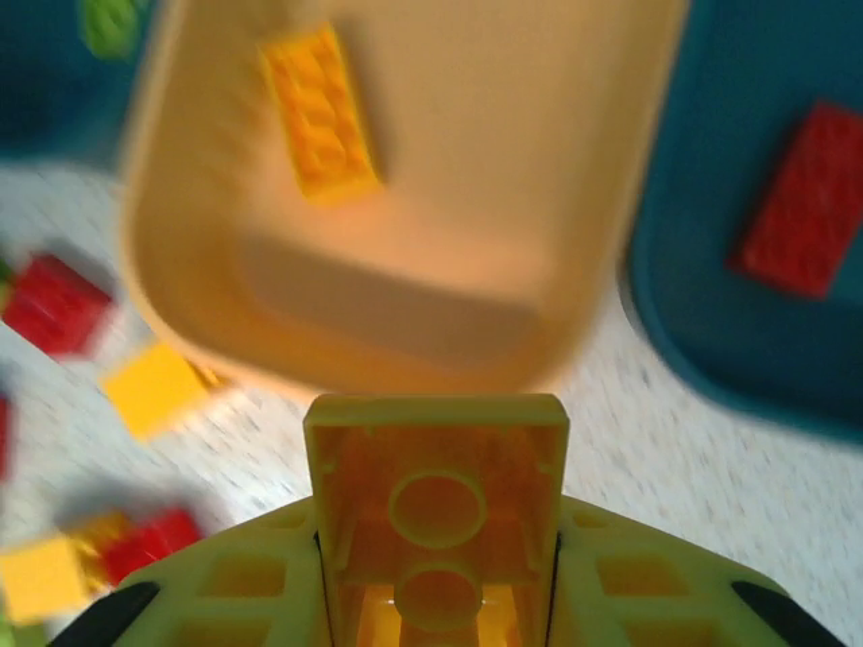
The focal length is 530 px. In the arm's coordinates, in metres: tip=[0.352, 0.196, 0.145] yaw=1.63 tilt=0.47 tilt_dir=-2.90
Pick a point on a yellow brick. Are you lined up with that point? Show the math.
Yellow brick: at (43, 578)
Spot straight below the gripper: (441, 524)
Offset right in the image ≈ -0.179 m
Offset up in the image ≈ -0.070 m
Image right, in the arm's axes = (cos(yaw), sin(yaw)) = (cos(1.63), sin(1.63)) = (-0.059, 0.998)
Image up, in the arm's axes = (-sin(yaw), cos(yaw)) = (-0.998, -0.059)
Move = offset right × image right + offset up × image up = -0.179 × (-0.059, 0.998) + (-0.070) × (-0.998, -0.059) = (0.080, -0.175) m
New position = tip + move = (0.352, 0.196) + (0.080, -0.175) = (0.432, 0.021) m
Distance to move = √(0.080² + (-0.175)²) = 0.192 m
Lined up (within 0.02 m)? 0.192 ≥ 0.02, so no
